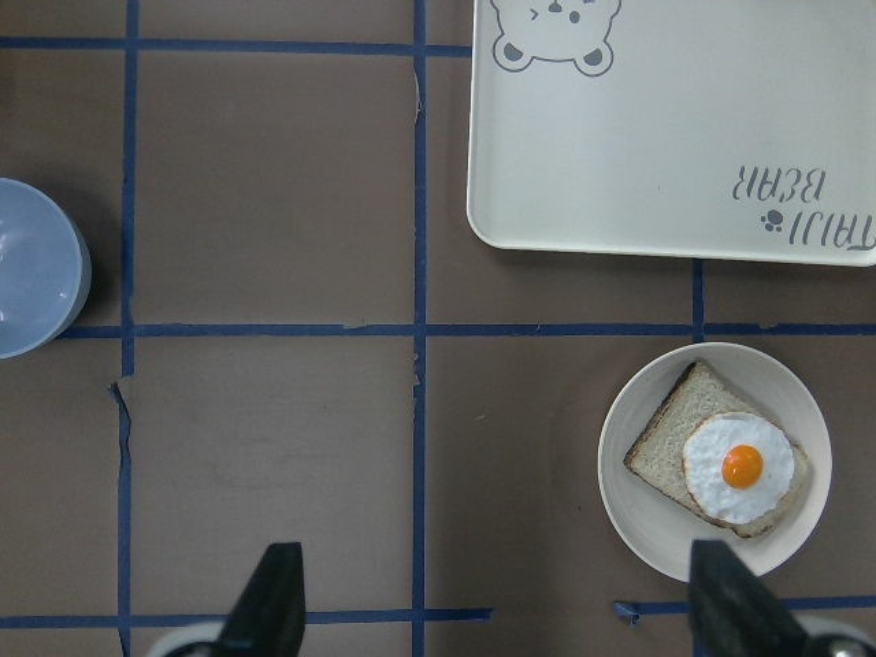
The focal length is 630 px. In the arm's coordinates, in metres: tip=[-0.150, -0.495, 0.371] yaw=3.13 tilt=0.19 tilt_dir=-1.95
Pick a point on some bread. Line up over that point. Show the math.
Bread: at (698, 396)
Where the gripper would land: (431, 428)
Error right in the picture ≈ 0.220 m
Error up in the picture ≈ 0.023 m
Picture right, in the arm's axes = (cos(yaw), sin(yaw)) = (cos(3.13), sin(3.13)) = (-1.000, 0.012)
Picture up, in the arm's axes = (-sin(yaw), cos(yaw)) = (-0.012, -1.000)
Move = error right × picture right + error up × picture up = 0.220 × (-1.000, 0.012) + 0.023 × (-0.012, -1.000) = (-0.220, -0.020) m
Goal = tip + move = (-0.150, -0.495) + (-0.220, -0.020) = (-0.370, -0.515) m
Length of the move = √((-0.220)² + (-0.020)²) = 0.221 m
Lined up already (within 0.02 m)? 0.221 ≥ 0.02, so no
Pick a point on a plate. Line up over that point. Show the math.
Plate: at (659, 530)
Where the gripper would land: (431, 428)
Error right in the picture ≈ 0.188 m
Error up in the picture ≈ -0.090 m
Picture right, in the arm's axes = (cos(yaw), sin(yaw)) = (cos(3.13), sin(3.13)) = (-1.000, 0.012)
Picture up, in the arm's axes = (-sin(yaw), cos(yaw)) = (-0.012, -1.000)
Move = error right × picture right + error up × picture up = 0.188 × (-1.000, 0.012) + (-0.090) × (-0.012, -1.000) = (-0.187, 0.092) m
Goal = tip + move = (-0.150, -0.495) + (-0.187, 0.092) = (-0.337, -0.403) m
Length of the move = √((-0.187)² + 0.092²) = 0.208 m
Lined up already (within 0.02 m)? 0.208 ≥ 0.02, so no
